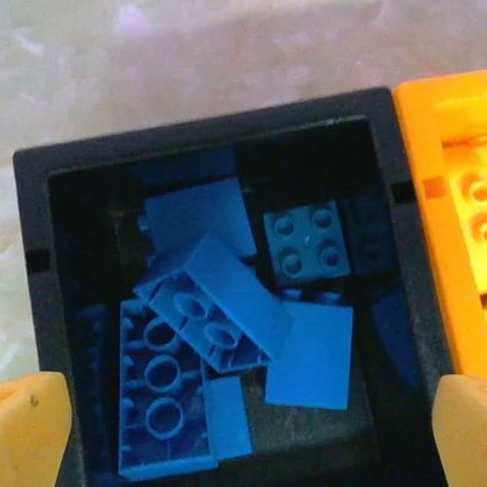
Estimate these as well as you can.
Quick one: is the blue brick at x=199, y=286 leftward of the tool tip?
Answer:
Yes.
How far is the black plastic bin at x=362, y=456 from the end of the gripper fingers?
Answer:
Roughly 0.144 m.
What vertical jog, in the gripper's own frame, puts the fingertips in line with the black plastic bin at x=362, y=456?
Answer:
Down 0.120 m.
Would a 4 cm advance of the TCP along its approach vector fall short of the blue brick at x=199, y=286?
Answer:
Yes.
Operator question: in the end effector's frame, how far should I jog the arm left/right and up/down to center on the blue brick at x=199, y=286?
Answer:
Left 0.018 m, down 0.026 m.
